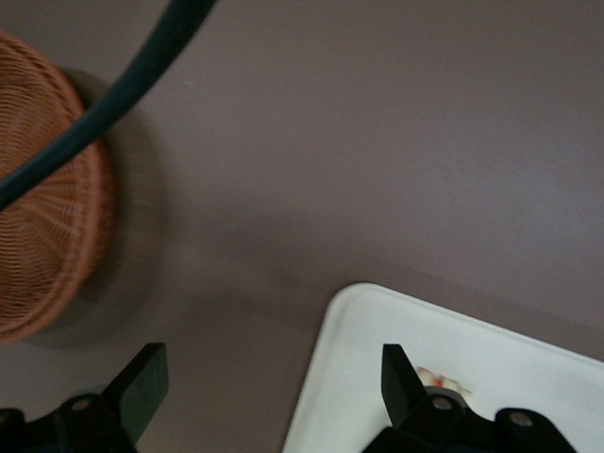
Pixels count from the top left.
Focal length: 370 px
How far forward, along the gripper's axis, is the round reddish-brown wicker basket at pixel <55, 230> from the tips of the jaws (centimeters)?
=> 20.9 cm
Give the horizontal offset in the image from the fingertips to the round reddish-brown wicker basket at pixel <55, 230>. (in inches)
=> left by 9.3 in
